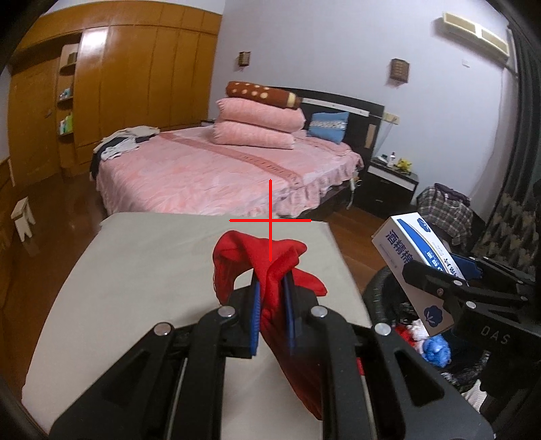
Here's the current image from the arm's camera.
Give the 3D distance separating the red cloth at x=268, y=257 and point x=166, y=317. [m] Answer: 0.245 m
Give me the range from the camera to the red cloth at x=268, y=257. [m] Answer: 0.110 m
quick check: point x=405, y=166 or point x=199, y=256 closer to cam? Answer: point x=199, y=256
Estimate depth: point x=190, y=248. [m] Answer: 0.396 m
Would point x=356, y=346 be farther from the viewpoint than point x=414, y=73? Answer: no
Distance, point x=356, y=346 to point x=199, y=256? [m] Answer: 0.362 m
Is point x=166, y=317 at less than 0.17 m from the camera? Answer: no
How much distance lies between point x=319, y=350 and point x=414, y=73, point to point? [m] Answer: 2.426 m
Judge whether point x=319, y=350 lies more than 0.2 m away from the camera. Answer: no
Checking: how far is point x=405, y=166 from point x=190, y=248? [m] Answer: 1.995 m
